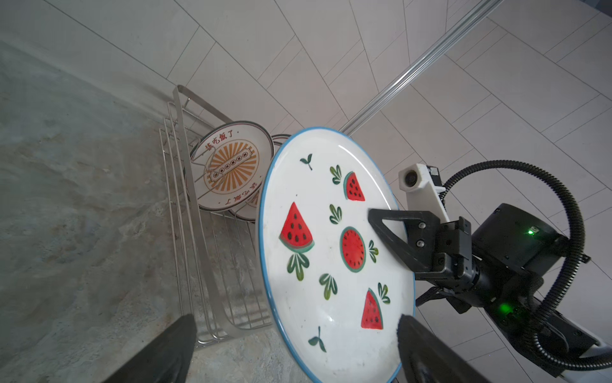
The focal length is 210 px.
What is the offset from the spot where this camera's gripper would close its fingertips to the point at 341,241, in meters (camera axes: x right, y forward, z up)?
(0.042, 0.101, 0.018)

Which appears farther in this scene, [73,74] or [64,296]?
[73,74]

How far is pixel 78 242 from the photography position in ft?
0.776

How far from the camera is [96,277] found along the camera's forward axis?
0.756 feet

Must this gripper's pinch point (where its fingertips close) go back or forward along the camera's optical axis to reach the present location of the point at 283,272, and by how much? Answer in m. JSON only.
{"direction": "forward", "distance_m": 0.046}

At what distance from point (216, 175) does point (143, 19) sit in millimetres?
271

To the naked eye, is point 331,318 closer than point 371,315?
Yes

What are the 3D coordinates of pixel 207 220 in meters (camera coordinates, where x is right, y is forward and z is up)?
(-0.169, 0.410, -0.030)

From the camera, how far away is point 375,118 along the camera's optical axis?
31.91 inches

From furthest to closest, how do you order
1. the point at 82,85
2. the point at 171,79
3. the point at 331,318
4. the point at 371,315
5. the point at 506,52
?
the point at 506,52 > the point at 171,79 > the point at 82,85 > the point at 371,315 > the point at 331,318

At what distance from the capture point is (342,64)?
61.7cm

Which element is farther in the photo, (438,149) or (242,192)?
(438,149)

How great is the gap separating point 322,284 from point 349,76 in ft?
2.208

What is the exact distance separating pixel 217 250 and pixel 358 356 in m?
0.285

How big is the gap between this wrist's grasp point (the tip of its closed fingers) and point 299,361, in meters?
0.048

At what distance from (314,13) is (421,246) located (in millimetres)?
515

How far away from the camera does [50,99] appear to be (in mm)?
305

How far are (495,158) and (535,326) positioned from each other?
0.558m

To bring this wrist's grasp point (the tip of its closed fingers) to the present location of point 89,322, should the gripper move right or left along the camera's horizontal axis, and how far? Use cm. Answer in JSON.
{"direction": "left", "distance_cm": 20.0}

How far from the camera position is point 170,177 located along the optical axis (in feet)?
1.308

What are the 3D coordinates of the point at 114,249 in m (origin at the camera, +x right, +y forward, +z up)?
(-0.220, 0.259, -0.051)

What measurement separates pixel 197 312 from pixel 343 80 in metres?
0.682

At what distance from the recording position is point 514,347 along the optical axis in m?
0.248

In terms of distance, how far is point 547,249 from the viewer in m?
0.237

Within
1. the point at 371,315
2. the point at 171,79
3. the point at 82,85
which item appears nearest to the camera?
the point at 371,315

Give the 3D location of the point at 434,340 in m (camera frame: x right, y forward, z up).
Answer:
(0.051, 0.078, -0.046)

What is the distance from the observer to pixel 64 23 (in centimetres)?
32.9
